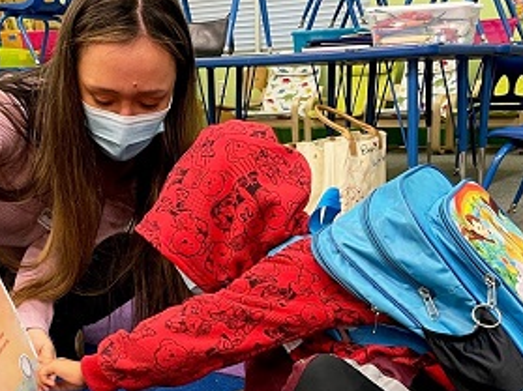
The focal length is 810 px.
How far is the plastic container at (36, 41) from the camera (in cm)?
508.6
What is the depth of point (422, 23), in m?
2.248
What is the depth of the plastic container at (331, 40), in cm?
267.8
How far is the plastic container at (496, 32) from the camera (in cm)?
343.6
